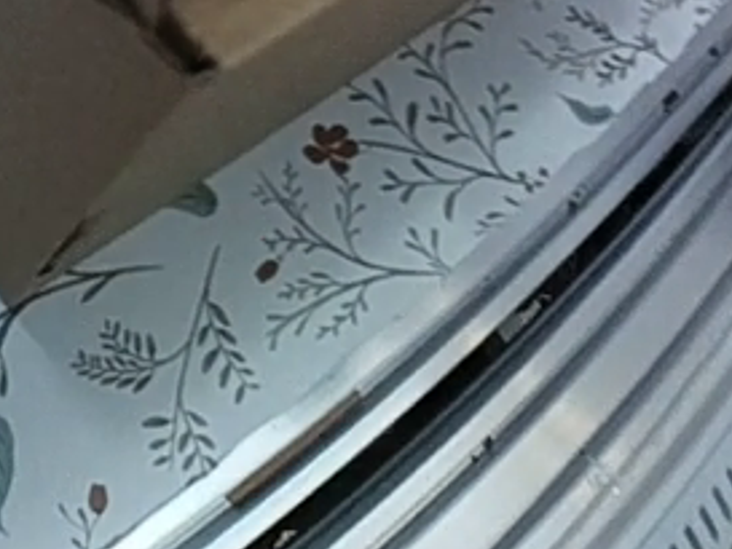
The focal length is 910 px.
From where this photo was taken, how far away is the surface at (92,392)? (Unit: centimeters)
Answer:
25.3 cm.
Does the gap between the lens and the surface at (462,111) exceed 80 cm? Answer yes or no.
Answer:
No.
The surface at (647,14) is how far from the camera? (Unit: centimeters)
Answer:
Looks like 39.2 cm.
Please estimate how far the surface at (679,437) lies from the surface at (395,247). (Unit: centimeters)
Answer:
Just about 14.4 cm.
Tell me if the surface at (679,437) is farther away than the surface at (87,539). Answer yes or no.
Answer:
Yes.
Can you tell how far the surface at (395,247) is from the camera? (Unit: centimeters)
Answer:
30.7 cm, roughly.
Please tell me the depth of the surface at (473,539) as seen from the camera. (Unit: centimeters)
Answer:
The camera is 30.0 cm from the surface at (473,539).
